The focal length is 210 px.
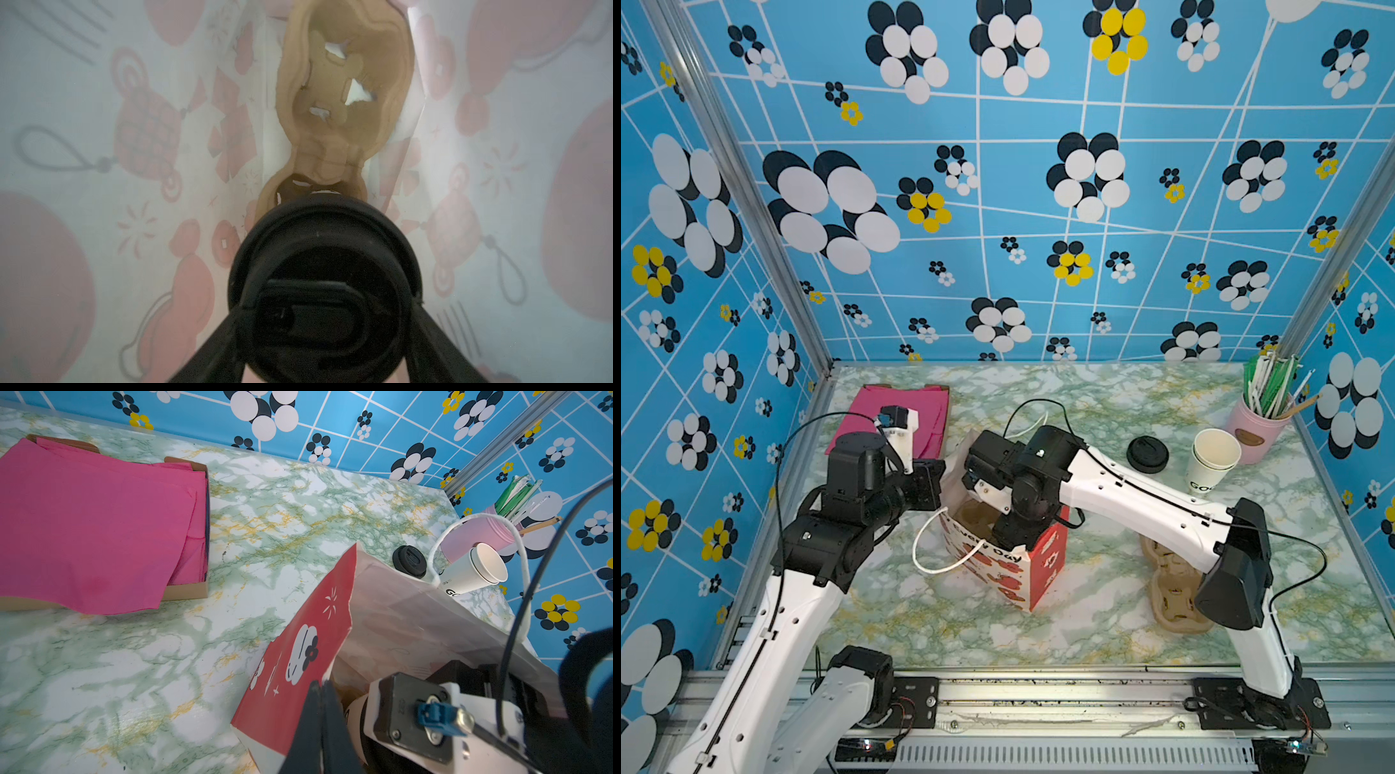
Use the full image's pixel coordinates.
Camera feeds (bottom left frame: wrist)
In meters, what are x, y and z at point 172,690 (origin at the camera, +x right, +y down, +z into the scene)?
(-0.184, 0.144, 0.269)

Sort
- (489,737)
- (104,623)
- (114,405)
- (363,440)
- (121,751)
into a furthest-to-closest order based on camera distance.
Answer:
(363,440), (114,405), (104,623), (121,751), (489,737)

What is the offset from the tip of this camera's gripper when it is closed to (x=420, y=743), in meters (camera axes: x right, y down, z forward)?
(0.052, 0.032, 0.015)

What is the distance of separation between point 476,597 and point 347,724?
20.98 inches

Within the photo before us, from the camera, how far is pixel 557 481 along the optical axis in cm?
59.5

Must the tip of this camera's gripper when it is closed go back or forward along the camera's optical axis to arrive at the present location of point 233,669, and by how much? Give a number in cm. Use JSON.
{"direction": "forward", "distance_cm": 21.0}

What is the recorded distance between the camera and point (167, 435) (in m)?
0.437

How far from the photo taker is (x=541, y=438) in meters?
0.621

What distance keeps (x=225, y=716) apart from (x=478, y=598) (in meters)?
0.657

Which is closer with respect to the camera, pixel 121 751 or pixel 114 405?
pixel 121 751

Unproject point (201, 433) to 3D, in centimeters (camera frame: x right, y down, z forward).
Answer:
(-26.3, -28.0, 47.5)

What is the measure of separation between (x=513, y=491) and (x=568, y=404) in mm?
328

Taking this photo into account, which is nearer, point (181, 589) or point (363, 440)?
point (181, 589)

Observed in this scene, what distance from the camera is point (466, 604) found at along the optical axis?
57.0cm

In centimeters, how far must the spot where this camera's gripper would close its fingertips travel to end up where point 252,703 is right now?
14.6

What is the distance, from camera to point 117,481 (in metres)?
0.310

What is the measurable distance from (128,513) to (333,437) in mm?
472

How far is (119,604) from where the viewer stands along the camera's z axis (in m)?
0.246

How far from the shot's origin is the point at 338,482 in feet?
1.924

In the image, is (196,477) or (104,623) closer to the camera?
(104,623)

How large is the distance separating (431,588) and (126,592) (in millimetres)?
323

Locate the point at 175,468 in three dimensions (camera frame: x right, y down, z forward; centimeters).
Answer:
(-23.9, -15.4, 35.4)

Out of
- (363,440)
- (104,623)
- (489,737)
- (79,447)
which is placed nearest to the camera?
(489,737)

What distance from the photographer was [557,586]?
60.3cm

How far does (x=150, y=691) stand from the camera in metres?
0.260

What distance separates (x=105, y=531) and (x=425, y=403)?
2.293 feet

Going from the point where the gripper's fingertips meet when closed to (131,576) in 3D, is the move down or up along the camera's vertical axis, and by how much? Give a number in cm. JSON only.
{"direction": "up", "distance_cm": 4.1}
